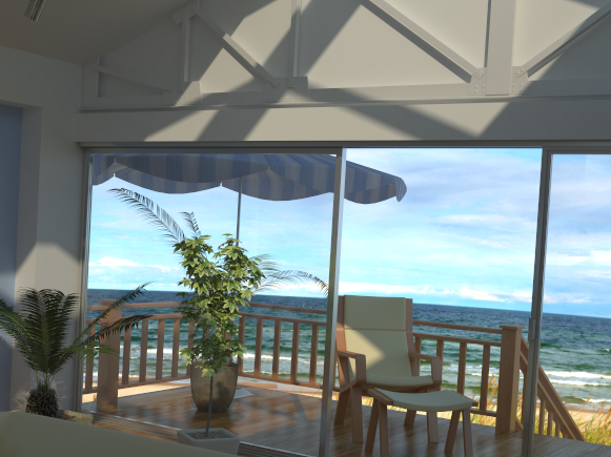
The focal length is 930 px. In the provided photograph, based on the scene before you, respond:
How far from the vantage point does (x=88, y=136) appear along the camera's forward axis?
6.73 meters

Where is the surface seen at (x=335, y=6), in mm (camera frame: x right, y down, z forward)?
(187, -1345, 5744)

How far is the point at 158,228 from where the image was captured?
6503 millimetres

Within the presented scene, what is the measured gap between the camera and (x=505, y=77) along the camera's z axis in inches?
199

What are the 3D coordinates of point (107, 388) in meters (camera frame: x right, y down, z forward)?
(-1.42, 1.15, 6.72)

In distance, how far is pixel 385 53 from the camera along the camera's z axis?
554 cm

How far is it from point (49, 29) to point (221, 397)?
105 inches

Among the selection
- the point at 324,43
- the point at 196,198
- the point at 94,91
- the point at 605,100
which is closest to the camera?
the point at 605,100

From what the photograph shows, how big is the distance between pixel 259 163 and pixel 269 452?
1854 mm

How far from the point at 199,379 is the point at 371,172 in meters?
2.09

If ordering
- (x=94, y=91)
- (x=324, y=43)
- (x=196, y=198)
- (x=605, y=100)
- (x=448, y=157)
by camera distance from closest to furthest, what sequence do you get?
(x=605, y=100) < (x=324, y=43) < (x=196, y=198) < (x=94, y=91) < (x=448, y=157)

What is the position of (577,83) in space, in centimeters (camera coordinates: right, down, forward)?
(142, -75, 485)

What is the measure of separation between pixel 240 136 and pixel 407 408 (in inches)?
79.7

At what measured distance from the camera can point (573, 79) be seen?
486 centimetres

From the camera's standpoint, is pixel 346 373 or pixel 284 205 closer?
pixel 284 205

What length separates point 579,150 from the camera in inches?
190

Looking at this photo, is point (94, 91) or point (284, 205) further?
point (94, 91)

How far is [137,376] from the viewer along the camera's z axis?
6.57 meters

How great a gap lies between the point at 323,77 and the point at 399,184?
208 centimetres

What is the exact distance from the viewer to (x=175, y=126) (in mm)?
6288

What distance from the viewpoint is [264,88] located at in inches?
237

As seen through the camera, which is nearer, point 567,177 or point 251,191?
point 567,177

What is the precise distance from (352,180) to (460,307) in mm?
5174
